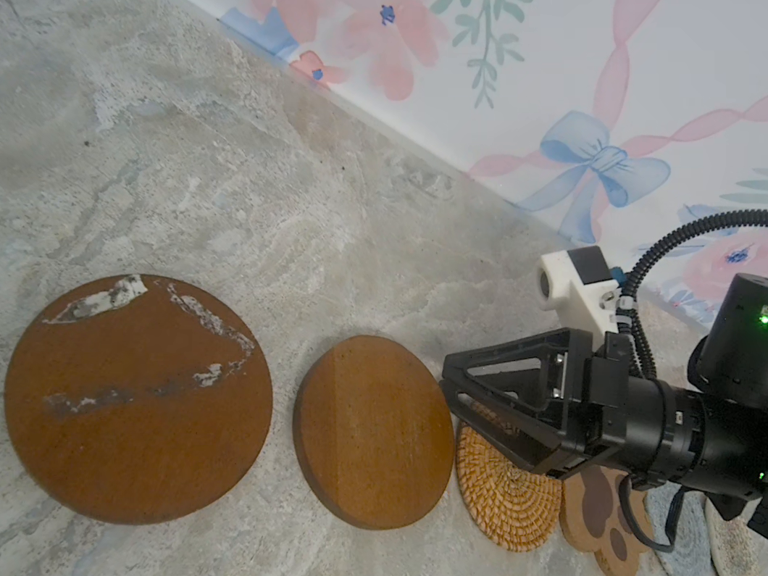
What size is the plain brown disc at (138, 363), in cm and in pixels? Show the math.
Physical size ≈ 10.7 cm
Endpoints: (138, 275), (138, 523)
Size in pixels = 523 - 275 = 248 px
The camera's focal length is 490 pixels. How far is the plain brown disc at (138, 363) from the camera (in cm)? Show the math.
Depth = focal length × physical size / size in pixels = 490 × 10.7 / 248 = 21.1 cm
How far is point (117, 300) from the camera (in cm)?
22.6
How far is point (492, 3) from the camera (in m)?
0.346
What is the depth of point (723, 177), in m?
0.488
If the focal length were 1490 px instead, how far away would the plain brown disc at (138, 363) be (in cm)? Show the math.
Depth = focal length × physical size / size in pixels = 1490 × 10.7 / 248 = 64.3 cm
